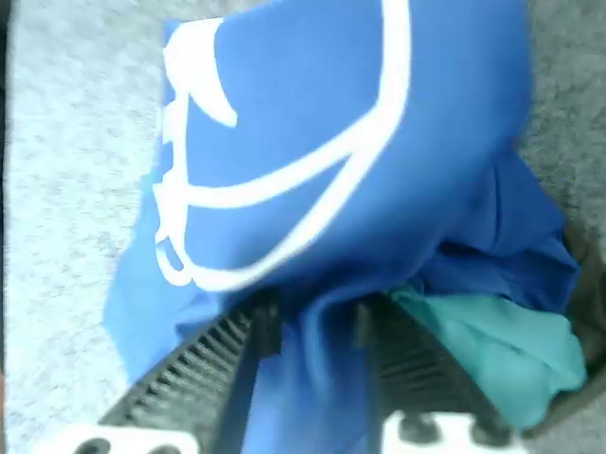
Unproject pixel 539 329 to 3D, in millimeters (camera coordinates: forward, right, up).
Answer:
(146, 81, -35)

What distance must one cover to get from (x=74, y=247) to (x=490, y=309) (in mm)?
281

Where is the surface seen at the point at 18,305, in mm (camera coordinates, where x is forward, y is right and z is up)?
(330, -218, -60)

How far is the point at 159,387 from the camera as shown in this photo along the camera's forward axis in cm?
8.8

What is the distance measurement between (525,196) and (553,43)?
10.8 centimetres

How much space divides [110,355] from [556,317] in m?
0.278

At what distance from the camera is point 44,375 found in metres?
0.326

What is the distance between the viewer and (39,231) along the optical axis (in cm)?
31.9

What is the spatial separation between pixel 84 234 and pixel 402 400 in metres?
0.284

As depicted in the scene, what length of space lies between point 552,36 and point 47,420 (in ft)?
1.363

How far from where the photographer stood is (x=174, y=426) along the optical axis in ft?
0.256

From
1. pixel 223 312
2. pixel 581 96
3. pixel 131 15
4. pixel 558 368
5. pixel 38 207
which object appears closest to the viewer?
pixel 223 312

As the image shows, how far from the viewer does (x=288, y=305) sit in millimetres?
127

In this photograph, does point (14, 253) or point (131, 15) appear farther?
point (14, 253)

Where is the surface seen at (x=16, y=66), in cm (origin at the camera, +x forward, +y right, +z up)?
(31.4, -21.0, 11.9)

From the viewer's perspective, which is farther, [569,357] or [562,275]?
[562,275]

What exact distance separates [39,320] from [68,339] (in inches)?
1.22

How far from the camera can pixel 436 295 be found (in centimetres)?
14.8

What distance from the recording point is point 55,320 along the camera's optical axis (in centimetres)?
31.9

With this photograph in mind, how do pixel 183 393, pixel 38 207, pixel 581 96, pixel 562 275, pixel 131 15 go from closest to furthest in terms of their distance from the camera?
pixel 183 393
pixel 562 275
pixel 581 96
pixel 131 15
pixel 38 207

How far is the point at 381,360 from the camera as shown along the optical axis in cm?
9.6

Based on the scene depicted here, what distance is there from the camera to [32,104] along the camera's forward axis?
0.312 metres

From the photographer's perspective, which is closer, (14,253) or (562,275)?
(562,275)
